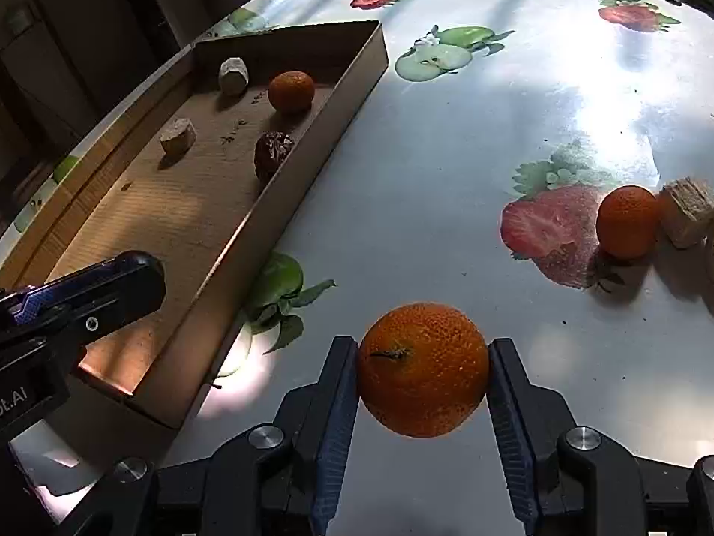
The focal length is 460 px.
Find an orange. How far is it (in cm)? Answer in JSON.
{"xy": [423, 359], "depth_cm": 10.8}
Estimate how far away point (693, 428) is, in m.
0.139
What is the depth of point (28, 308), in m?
0.131
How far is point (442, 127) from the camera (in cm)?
28.0
